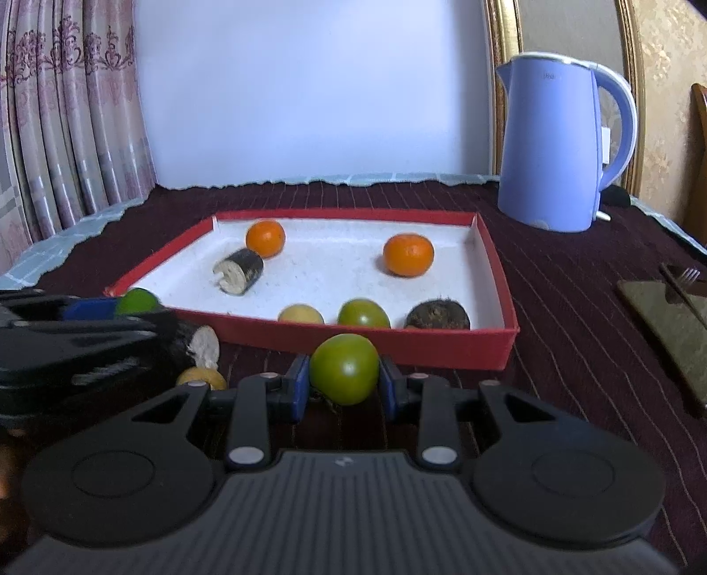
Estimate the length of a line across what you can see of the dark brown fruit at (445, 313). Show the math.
Real size ~ 3.8 cm
Edges: (408, 313), (467, 314)
Size in the image = sqrt((467 - 408)**2 + (314 - 313)**2) = 59 px
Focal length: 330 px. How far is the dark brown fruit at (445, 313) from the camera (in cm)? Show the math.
Distance from the camera = focal length * real size / size in the image = 330 * 3.8 / 59 = 21.3 cm
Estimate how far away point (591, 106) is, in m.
0.288
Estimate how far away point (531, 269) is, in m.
0.283
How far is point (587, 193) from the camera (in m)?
0.340
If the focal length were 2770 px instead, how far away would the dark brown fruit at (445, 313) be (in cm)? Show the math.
Distance from the camera = focal length * real size / size in the image = 2770 * 3.8 / 59 = 178.4 cm
